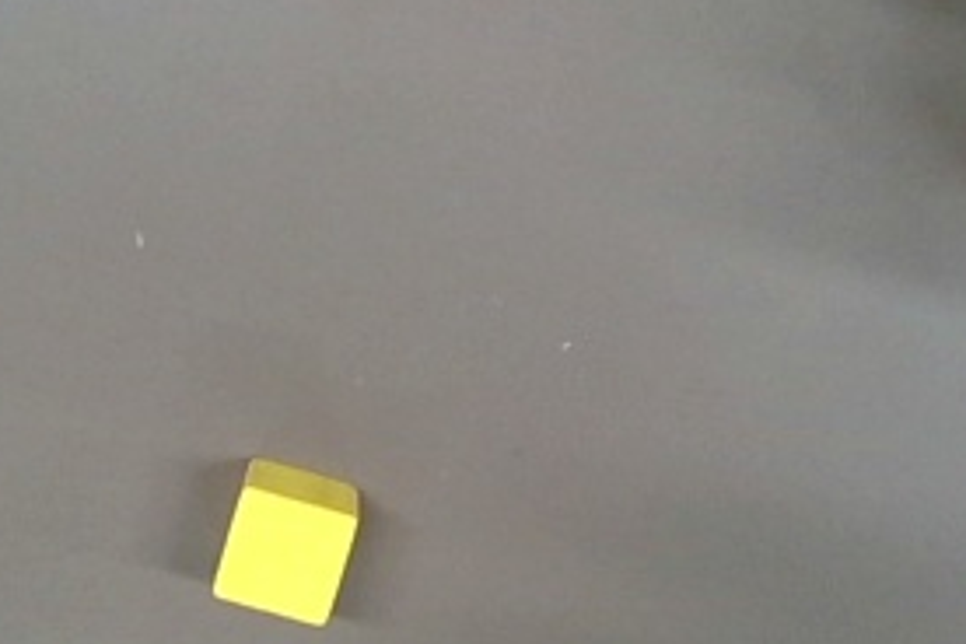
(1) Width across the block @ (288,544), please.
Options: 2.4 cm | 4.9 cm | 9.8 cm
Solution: 4.9 cm
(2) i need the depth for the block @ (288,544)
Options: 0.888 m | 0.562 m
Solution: 0.562 m
